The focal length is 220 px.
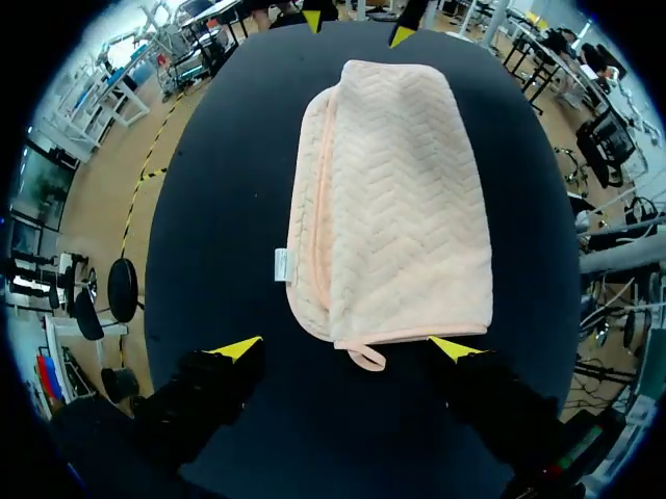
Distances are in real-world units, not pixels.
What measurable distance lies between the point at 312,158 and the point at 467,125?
22.7cm

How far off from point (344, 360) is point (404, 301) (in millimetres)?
82

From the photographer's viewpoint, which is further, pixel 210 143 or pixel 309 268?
pixel 210 143

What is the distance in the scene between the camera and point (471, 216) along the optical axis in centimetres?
18.3

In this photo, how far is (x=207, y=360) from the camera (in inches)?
2.80

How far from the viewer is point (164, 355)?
0.200 metres

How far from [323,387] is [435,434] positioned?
14.6 cm

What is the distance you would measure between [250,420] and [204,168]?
1.054 ft

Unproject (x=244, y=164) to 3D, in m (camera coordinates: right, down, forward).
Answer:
(-0.120, -0.114, 0.235)

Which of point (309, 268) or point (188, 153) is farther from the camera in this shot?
point (188, 153)

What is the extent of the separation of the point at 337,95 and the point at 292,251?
20.5cm

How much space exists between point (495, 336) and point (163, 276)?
0.409 metres

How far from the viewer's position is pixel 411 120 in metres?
0.200

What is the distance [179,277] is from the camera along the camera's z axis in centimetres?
21.6

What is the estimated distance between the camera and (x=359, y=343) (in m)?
0.170

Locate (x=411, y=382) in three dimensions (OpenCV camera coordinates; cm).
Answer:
(7.1, 12.6, 19.0)

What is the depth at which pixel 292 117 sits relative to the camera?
24.4cm

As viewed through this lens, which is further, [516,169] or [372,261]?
[516,169]

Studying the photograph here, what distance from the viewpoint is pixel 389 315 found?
172 mm

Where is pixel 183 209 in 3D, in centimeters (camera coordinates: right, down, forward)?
(-20.7, -6.3, 23.1)

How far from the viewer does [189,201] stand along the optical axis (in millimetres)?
232
